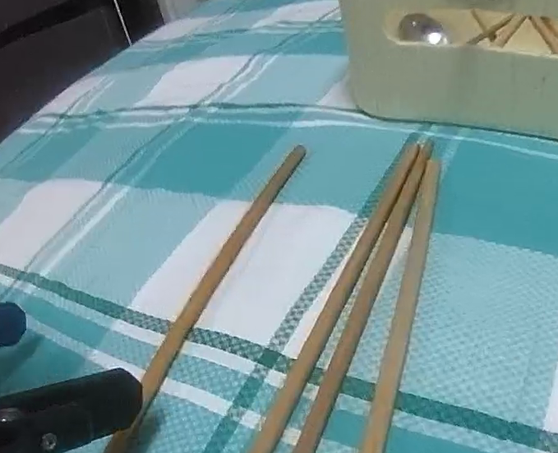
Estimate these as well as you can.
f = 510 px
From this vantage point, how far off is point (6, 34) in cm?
111
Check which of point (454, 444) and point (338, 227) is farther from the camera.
point (338, 227)
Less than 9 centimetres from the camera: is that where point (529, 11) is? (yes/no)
No
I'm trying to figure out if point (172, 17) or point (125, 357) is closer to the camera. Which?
point (125, 357)
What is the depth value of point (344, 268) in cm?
18
